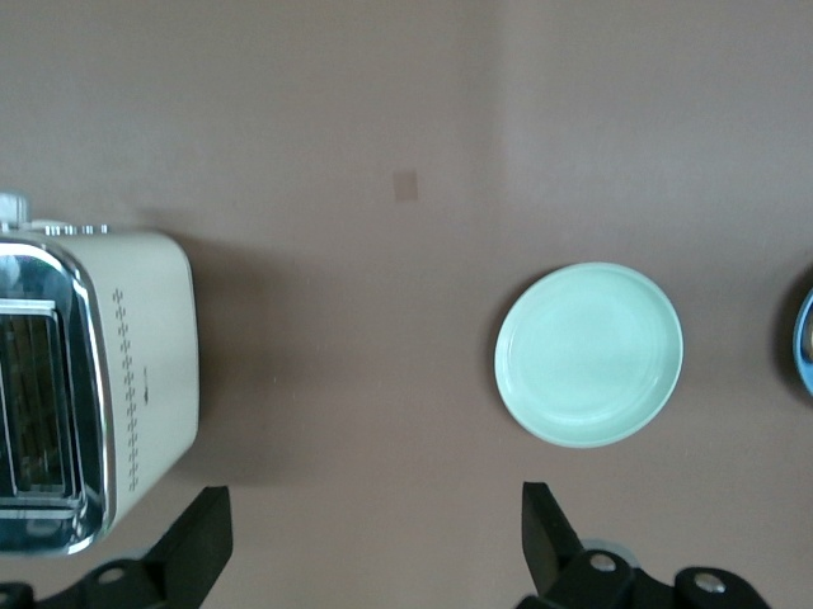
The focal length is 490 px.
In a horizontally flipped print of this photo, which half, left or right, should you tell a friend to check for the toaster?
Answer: right
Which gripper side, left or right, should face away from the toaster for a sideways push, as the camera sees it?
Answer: right
